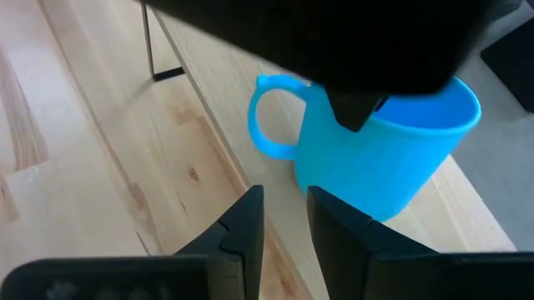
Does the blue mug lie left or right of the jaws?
right
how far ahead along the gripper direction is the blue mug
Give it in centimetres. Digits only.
3.9
